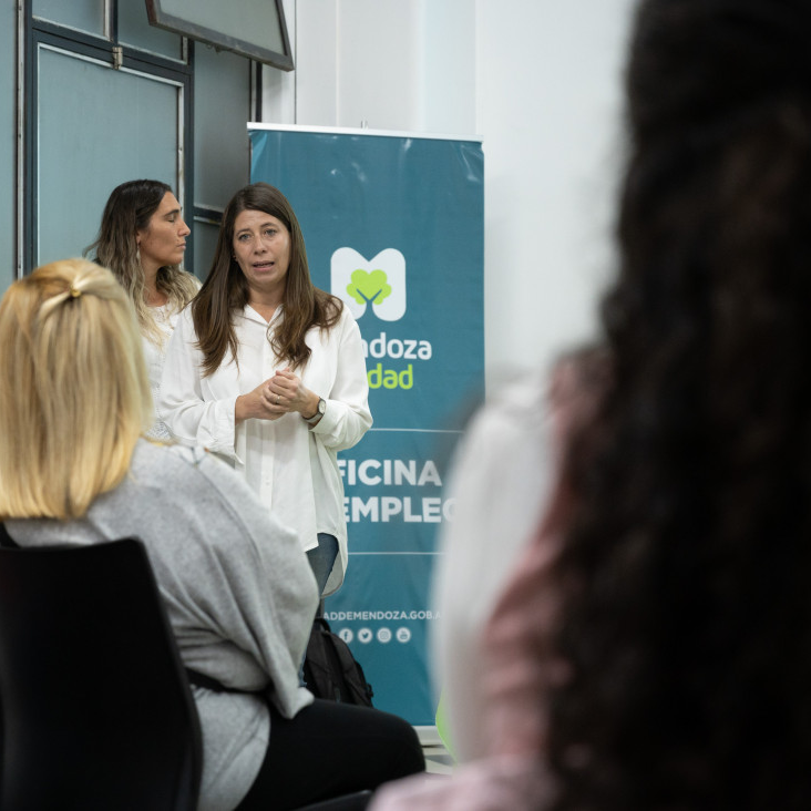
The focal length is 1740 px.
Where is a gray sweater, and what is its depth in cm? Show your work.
Location: (212, 594)
Endpoints: (142, 440), (263, 755)
Size in pixels = √((263 − 142)² + (755 − 440)²) = 337 px
Real size ≈ 54.1 cm
Depth = focal length × real size / size in pixels = 1740 × 54.1 / 337 = 279.3 cm
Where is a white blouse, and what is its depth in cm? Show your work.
Location: (287, 438)
Endpoints: (185, 311), (346, 565)
Size in pixels = √((346 − 185)² + (565 − 311)²) = 301 px
Real size ≈ 72.2 cm
Depth = focal length × real size / size in pixels = 1740 × 72.2 / 301 = 417.4 cm
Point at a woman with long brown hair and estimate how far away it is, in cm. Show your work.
Location: (271, 373)
Endpoints: (235, 194), (322, 593)
Size in pixels = √((322 − 235)² + (593 − 194)²) = 408 px
Real size ≈ 99.2 cm
Depth = focal length × real size / size in pixels = 1740 × 99.2 / 408 = 423.1 cm
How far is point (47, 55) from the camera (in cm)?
533.0
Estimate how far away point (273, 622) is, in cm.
281.8
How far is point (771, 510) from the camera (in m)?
1.939
